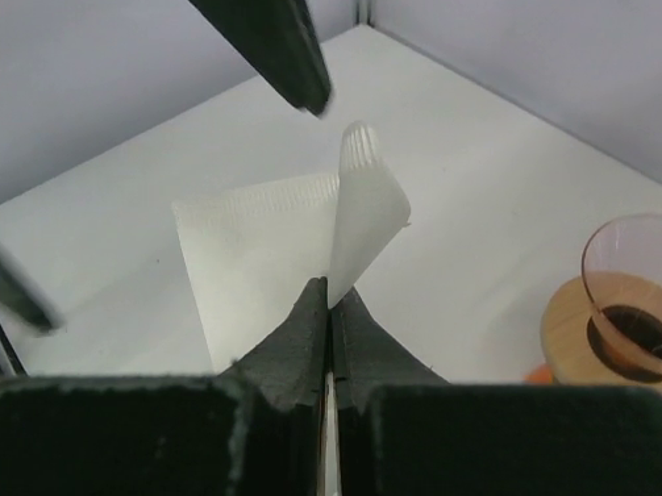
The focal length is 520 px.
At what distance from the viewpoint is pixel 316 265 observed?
151 millimetres

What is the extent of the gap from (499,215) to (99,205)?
49.4 centimetres

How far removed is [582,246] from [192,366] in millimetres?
446

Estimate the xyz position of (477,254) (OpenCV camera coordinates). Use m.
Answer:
(0.165, 0.007, 0.582)

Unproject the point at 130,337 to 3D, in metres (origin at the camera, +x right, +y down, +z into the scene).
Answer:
(-0.205, 0.091, 0.529)

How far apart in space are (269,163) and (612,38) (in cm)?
45.3

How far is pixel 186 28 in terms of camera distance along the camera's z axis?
0.721m

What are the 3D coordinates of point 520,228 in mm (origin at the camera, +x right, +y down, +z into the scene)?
(223, -23, 604)

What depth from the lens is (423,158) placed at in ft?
2.230

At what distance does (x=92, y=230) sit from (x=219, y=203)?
52.6 cm

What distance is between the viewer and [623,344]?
12.01 inches

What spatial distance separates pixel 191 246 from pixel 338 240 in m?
0.053

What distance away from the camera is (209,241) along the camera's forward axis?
15.9cm

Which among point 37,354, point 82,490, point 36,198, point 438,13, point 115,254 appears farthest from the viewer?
point 438,13

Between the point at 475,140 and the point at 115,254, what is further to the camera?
the point at 475,140

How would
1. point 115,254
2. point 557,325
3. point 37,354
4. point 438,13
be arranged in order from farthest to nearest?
point 438,13, point 115,254, point 37,354, point 557,325

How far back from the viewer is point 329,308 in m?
0.118

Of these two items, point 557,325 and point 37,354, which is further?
point 37,354

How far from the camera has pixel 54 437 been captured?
32mm

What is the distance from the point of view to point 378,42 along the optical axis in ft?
2.818

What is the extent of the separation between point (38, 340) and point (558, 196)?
0.613 meters

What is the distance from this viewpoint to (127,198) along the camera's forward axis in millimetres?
649

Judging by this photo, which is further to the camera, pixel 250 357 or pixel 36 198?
pixel 36 198
